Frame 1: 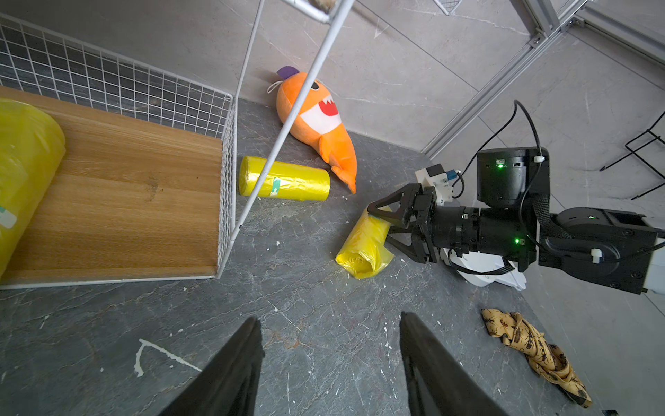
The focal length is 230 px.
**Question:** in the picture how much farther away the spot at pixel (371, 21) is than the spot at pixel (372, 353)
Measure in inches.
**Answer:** Approximately 6.6 inches

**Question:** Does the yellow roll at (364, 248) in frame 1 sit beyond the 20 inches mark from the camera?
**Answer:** No

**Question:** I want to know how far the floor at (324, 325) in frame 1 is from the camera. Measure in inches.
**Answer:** Approximately 10.9 inches

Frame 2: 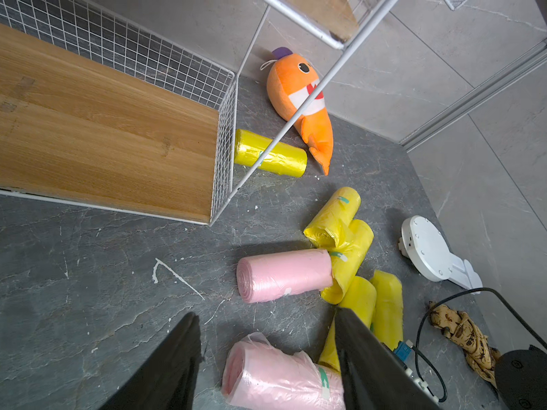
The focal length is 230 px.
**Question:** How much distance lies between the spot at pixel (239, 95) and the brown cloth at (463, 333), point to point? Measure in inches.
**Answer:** Approximately 24.4 inches

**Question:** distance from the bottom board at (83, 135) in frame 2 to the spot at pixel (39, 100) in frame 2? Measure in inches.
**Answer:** Approximately 2.2 inches

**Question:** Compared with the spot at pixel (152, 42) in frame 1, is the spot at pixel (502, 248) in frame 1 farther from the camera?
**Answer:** No

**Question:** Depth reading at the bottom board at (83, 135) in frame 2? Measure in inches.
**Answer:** Approximately 10.1 inches

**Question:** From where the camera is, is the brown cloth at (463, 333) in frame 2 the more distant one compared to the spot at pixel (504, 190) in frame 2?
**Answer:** No

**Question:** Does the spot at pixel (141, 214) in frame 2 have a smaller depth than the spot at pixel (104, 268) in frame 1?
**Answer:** No

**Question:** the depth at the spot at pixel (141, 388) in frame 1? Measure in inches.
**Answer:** Approximately 6.9 inches

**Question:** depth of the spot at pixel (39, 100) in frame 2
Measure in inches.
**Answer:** Approximately 9.6 inches

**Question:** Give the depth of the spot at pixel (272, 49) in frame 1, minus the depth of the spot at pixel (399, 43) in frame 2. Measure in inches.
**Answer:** -2.7 inches

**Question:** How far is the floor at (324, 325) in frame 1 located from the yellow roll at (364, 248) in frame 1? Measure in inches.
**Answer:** Approximately 4.0 inches

